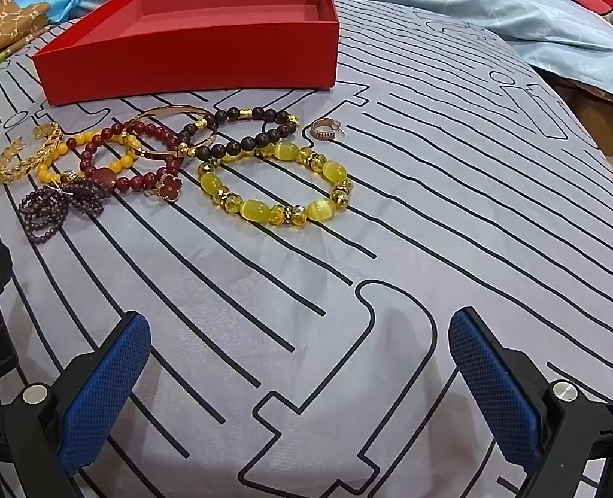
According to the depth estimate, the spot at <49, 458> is 5 cm from the camera.
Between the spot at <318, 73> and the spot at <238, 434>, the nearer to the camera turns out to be the spot at <238, 434>.
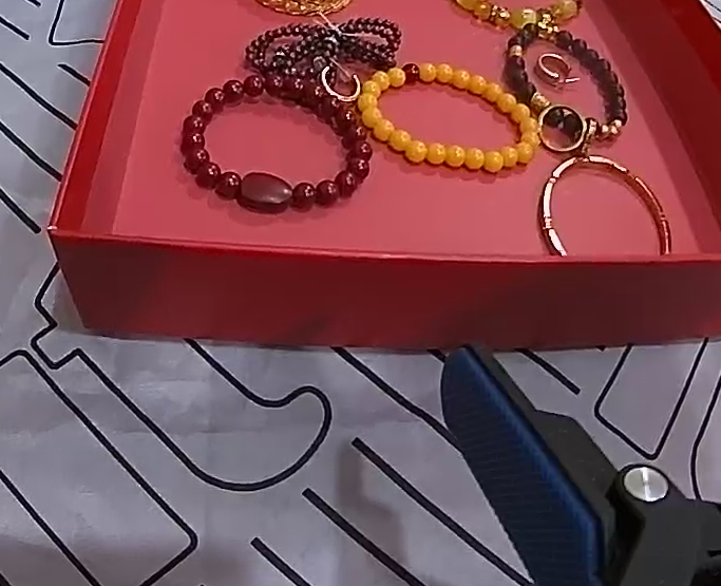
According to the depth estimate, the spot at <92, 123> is 16 cm from the camera.
